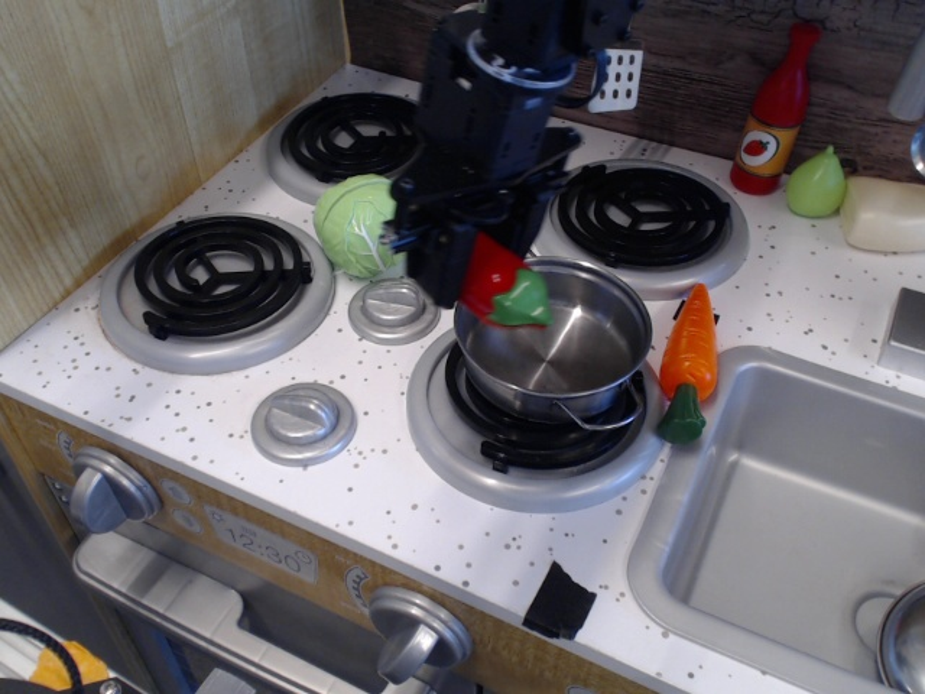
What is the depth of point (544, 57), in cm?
30.3
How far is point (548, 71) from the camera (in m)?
0.312
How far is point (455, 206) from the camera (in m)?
0.346
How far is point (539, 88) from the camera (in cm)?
30.9
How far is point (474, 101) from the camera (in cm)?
32.7
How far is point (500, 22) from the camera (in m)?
0.306
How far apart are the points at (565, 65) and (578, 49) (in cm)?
1.6
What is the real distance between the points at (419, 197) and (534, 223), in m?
0.072
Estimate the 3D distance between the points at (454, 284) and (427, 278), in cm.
1.6
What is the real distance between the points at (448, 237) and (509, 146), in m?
0.042
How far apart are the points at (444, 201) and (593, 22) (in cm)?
8.7
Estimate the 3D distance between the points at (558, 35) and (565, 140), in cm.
7.4
